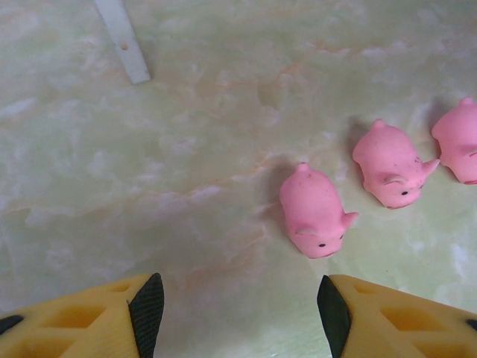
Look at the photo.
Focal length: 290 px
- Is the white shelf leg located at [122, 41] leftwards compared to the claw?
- yes
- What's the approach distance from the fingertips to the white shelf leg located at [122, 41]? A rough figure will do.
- Approx. 4 inches.
